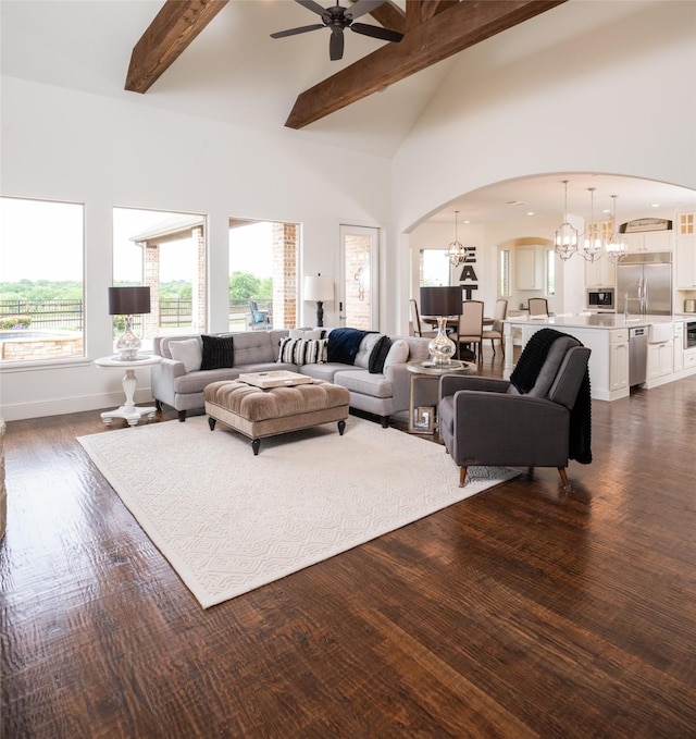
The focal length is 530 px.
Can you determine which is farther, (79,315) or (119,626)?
(79,315)

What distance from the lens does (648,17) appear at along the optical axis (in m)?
5.04

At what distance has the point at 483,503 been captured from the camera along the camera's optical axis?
3197mm

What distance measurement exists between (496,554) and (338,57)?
3.99 m

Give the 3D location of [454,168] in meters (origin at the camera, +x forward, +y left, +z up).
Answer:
(7.16, -1.42, 2.69)

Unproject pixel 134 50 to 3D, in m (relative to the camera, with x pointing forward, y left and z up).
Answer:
(5.29, 2.11, 3.15)

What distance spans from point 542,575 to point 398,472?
143cm

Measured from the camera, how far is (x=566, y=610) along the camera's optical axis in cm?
212

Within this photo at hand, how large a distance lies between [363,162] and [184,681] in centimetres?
750

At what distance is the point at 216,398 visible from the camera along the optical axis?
4570 millimetres

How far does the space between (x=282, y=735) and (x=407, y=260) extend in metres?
7.54

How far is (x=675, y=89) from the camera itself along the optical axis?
4934mm

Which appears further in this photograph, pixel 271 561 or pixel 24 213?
pixel 24 213

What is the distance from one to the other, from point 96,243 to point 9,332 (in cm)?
126

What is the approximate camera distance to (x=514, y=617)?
2074 millimetres

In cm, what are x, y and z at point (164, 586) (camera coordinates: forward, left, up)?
(232, 79, -94)

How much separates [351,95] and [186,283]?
293cm

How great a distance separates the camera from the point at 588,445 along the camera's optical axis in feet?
11.2

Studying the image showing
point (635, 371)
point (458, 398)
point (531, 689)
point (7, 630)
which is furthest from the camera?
point (635, 371)

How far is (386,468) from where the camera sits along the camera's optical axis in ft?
12.4

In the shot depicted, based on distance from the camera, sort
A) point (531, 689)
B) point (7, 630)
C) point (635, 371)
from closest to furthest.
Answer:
point (531, 689), point (7, 630), point (635, 371)

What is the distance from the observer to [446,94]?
7148mm

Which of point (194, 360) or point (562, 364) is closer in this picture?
point (562, 364)
